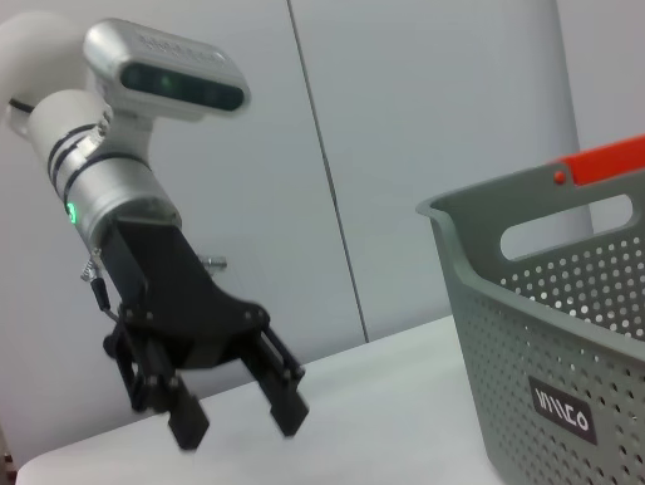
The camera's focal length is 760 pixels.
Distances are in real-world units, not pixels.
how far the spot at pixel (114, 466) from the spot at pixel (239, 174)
12.3 inches
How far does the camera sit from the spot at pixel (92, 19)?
28.9 inches
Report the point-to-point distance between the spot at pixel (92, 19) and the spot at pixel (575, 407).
22.8 inches
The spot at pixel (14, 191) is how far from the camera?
29.2 inches
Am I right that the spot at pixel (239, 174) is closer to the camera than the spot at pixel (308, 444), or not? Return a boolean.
False
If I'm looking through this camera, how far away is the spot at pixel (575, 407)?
14.8 inches
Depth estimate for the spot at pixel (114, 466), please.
26.9 inches
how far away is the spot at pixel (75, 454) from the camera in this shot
28.8 inches
